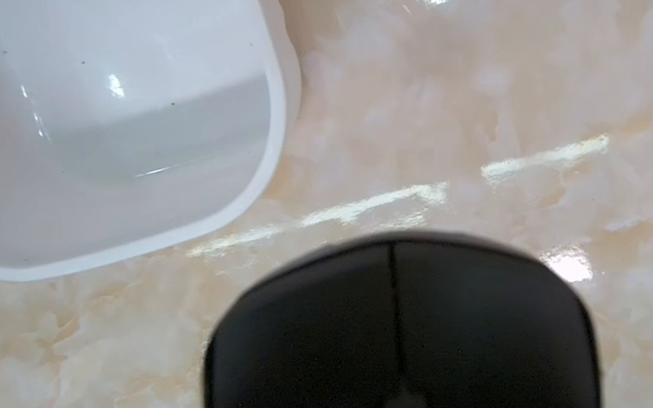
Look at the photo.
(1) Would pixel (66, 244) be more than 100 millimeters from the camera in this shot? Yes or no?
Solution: yes
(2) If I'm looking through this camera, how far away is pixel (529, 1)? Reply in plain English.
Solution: Around 202 millimeters.
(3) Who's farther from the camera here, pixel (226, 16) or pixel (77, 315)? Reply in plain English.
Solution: Pixel (77, 315), it's more distant.
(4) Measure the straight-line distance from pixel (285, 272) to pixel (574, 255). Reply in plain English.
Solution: I'd say 208 millimeters.
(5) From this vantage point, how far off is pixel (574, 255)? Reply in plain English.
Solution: I'd say 231 millimeters.
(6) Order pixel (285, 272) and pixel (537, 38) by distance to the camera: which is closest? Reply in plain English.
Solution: Pretty sure it's pixel (285, 272).
